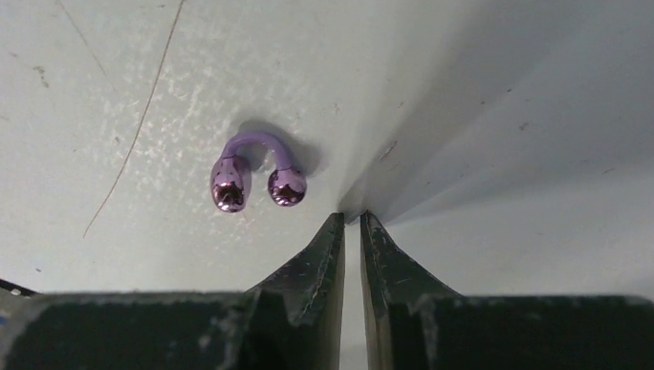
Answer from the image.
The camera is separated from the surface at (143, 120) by 133 millimeters.
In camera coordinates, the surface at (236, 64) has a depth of 111 millimeters.
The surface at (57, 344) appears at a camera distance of 33 millimeters.
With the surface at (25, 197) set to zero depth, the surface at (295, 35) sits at -79 millimeters.
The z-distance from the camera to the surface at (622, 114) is 100 millimeters.
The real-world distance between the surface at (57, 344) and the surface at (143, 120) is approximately 111 millimeters.
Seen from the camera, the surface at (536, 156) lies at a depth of 115 millimeters.
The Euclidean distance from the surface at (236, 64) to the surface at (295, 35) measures 20 millimeters.
